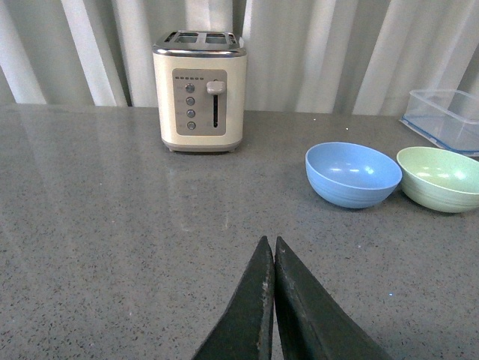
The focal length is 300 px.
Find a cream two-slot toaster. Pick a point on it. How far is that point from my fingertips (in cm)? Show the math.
Where the fingertips would meet: at (265, 247), depth ≈ 10.2 cm
Cream two-slot toaster: at (200, 65), depth ≈ 45.1 cm
Ahead = object depth - fingertip depth = 45.1 - 10.2 = 34.9 cm
Right of the fingertips ≈ -6.8 cm
Down from the fingertips ≈ -20.1 cm
Distance = √(ahead² + right² + down²) = √(34.9² + (-6.8)² + (-20.1)²) = 40.8 cm
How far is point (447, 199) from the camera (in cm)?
39.2
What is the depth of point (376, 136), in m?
0.661
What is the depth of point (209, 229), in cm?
37.8
